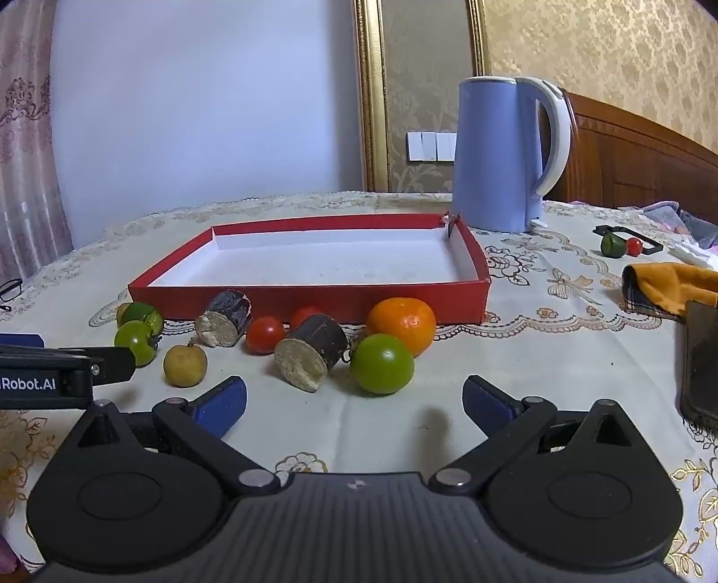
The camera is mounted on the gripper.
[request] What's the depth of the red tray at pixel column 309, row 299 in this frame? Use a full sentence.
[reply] The distance between the lens and the red tray at pixel column 309, row 299 is 24.0 centimetres.
